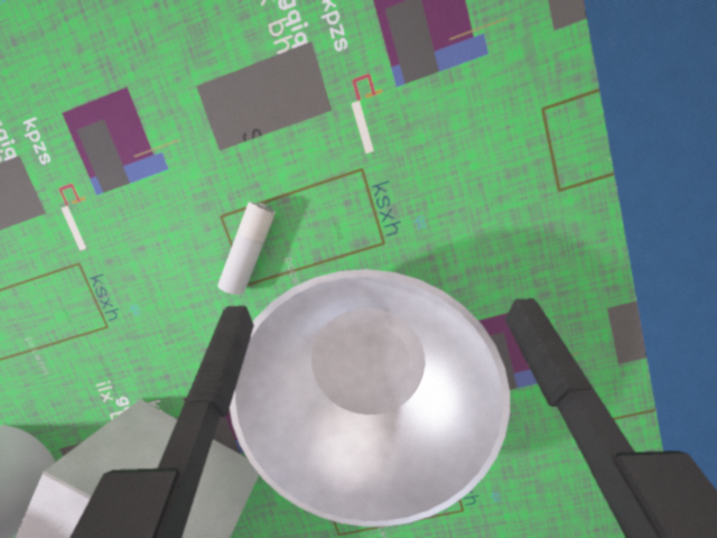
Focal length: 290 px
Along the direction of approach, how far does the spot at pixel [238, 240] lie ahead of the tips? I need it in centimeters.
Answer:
About 5.4 cm along the axis.
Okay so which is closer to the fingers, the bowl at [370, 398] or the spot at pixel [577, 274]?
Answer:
The bowl at [370, 398].
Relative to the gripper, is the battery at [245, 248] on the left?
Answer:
yes
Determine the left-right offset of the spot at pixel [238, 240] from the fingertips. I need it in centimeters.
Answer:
Estimate: 7.1 cm left.
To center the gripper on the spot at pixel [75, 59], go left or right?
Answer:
Left for the spot at pixel [75, 59].
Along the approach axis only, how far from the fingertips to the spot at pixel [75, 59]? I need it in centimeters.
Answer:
Roughly 12.4 cm.
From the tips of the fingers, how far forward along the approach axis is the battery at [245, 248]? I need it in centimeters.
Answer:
About 5.1 cm, forward only.
